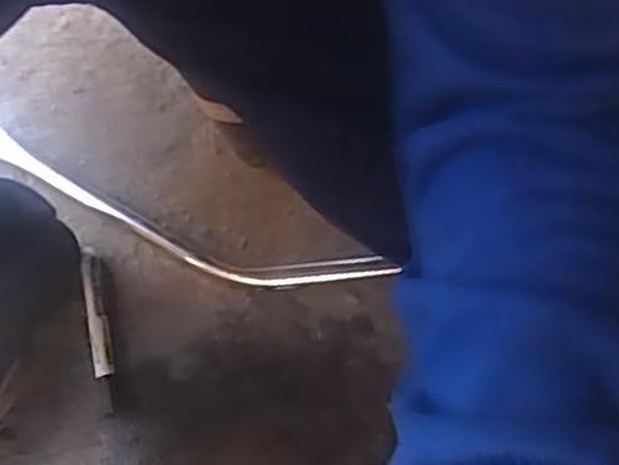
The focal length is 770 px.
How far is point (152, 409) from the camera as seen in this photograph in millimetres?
613

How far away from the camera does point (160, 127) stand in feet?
2.361

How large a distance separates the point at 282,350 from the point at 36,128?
316mm

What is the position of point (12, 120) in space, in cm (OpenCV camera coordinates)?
(-27.6, -10.4, 72.5)

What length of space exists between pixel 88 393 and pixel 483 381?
45.5cm

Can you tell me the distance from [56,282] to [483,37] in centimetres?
46.8

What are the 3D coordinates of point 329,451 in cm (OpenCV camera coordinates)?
(1.5, 16.8, 58.9)

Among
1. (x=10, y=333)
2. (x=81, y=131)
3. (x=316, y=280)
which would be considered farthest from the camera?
(x=81, y=131)

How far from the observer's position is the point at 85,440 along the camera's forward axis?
1.986 feet

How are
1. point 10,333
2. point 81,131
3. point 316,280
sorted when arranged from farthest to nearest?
point 81,131 > point 316,280 > point 10,333

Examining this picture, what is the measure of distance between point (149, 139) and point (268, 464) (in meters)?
0.314

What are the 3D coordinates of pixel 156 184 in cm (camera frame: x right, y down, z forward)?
(-13.7, -4.3, 69.5)

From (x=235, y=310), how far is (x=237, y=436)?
0.103 metres

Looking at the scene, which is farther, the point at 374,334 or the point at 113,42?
the point at 113,42

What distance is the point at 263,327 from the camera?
63.8cm

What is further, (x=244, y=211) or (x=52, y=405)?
(x=244, y=211)

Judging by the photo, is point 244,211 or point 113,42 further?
point 113,42

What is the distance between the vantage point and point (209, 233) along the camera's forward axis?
2.218 feet

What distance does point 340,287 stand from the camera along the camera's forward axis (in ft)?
2.143

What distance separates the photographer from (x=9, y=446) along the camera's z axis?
0.618 meters

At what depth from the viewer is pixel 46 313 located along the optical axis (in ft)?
2.041

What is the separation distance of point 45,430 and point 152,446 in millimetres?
87

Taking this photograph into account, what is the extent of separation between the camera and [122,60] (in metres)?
0.756
